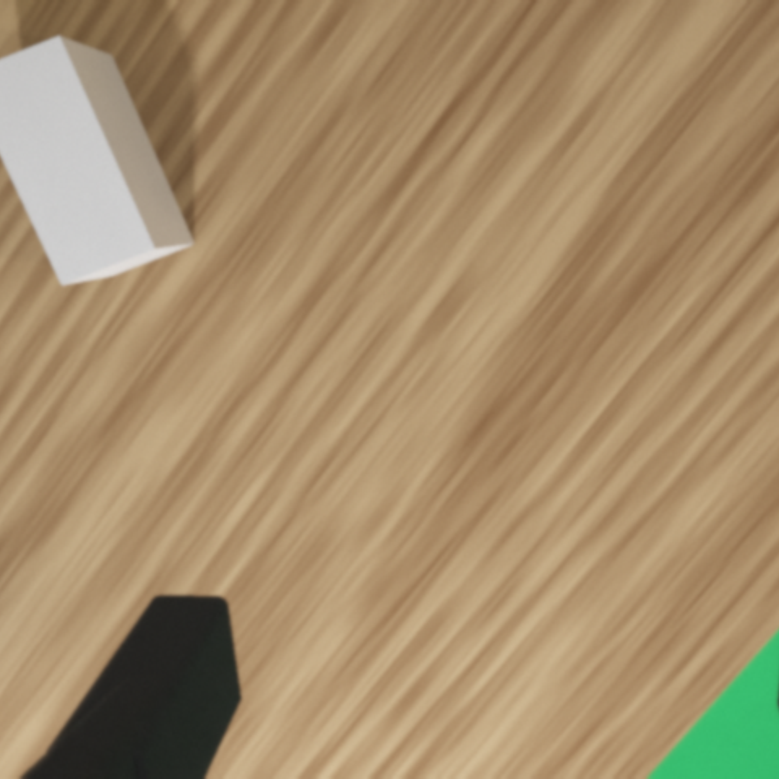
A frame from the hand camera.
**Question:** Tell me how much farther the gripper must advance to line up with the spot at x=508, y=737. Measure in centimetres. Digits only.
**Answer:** 22.9

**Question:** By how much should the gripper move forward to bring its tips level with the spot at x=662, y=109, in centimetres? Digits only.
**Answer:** 27.5

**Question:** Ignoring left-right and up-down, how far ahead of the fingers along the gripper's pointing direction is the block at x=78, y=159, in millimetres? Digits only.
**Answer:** 223

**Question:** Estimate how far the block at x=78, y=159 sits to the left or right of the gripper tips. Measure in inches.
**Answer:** 6.0 left

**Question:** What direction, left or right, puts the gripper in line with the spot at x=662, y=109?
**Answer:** right

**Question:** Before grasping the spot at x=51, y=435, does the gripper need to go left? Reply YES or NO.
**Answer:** YES

